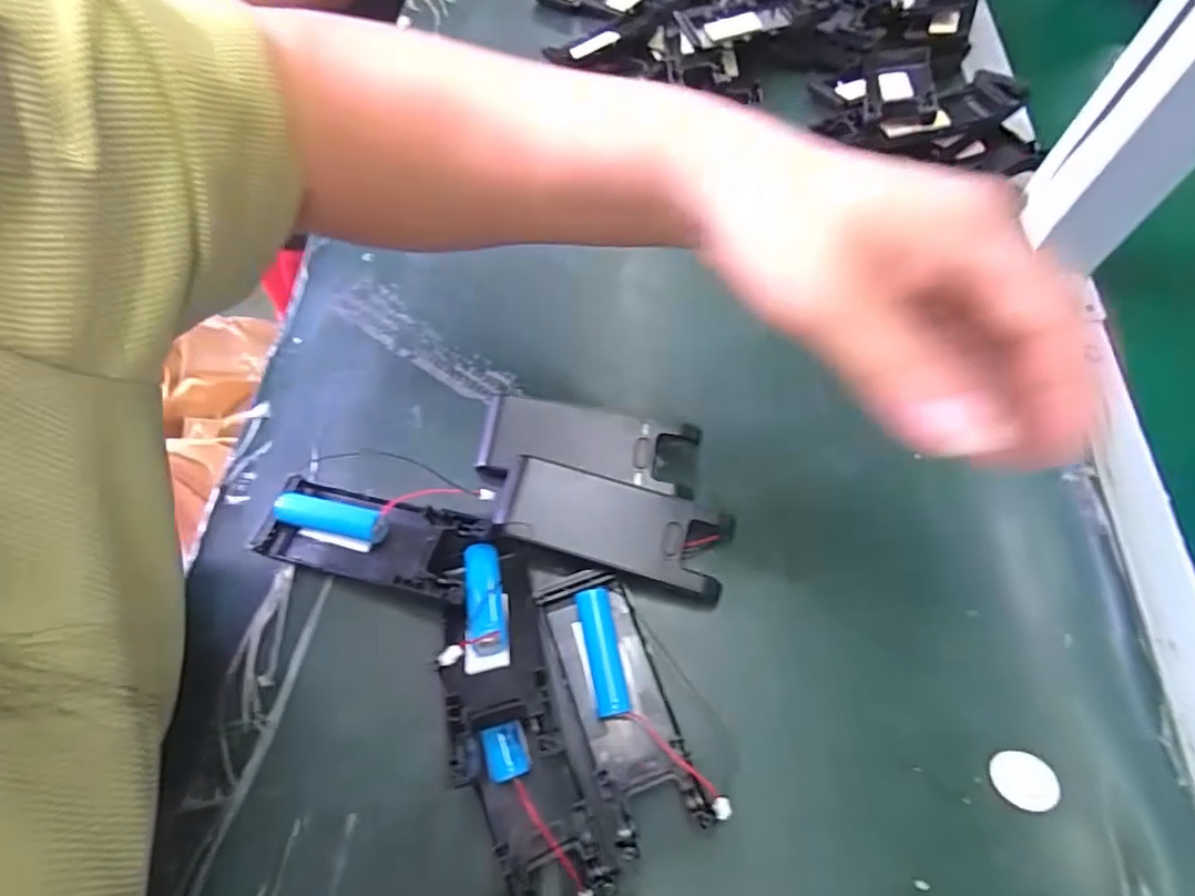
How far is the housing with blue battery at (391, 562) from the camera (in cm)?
27.3
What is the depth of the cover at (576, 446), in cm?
29.3
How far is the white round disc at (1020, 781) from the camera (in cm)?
23.3
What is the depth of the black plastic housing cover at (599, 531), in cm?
27.4
